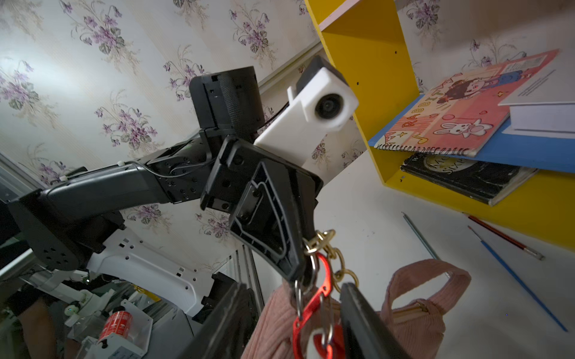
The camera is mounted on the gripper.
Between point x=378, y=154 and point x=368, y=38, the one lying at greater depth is point x=378, y=154.
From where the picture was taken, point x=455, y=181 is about 420 millimeters away.
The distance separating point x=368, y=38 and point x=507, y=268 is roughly 462 millimeters.
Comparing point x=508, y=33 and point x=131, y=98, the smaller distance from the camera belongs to point x=508, y=33.
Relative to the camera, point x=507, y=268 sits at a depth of 296 millimeters.
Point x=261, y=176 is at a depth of 159 millimeters.
